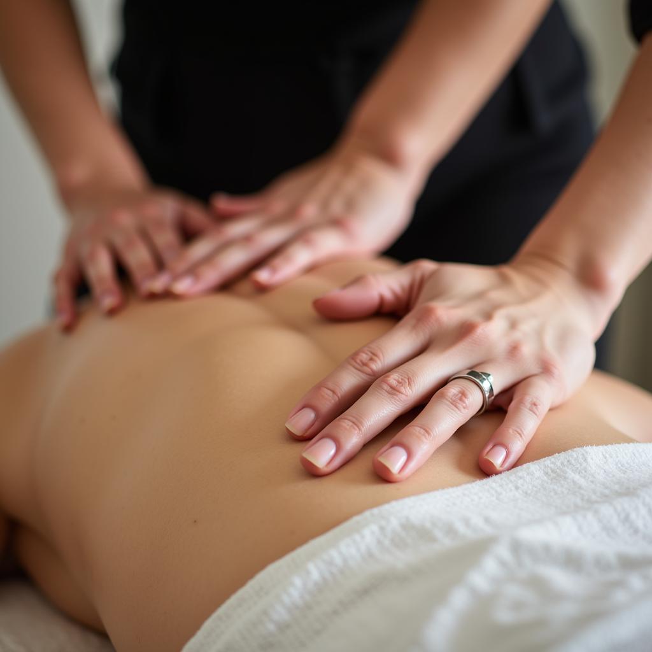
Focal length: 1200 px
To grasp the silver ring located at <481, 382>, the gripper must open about 0.020 m.
